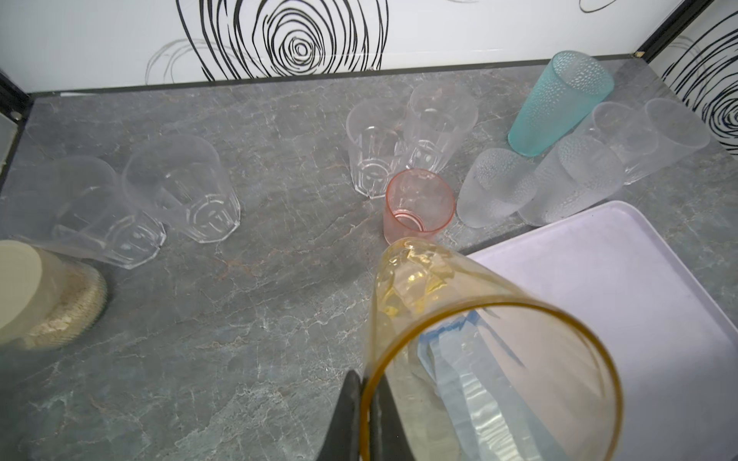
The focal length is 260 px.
[INFO] larger camera distance point (x=289, y=300) or point (x=67, y=63): point (x=67, y=63)
[INFO] point (x=223, y=289) range from camera: 11.5 in
[INFO] distance between point (x=223, y=289) and point (x=289, y=300): 3.0 in
[INFO] point (x=114, y=341) observed depth: 10.3 in
[INFO] camera range to point (x=390, y=76): 18.2 in
[INFO] point (x=67, y=63) distance from point (x=390, y=76): 19.6 in
[INFO] sensor-to-point (x=620, y=299) distance: 12.9 in
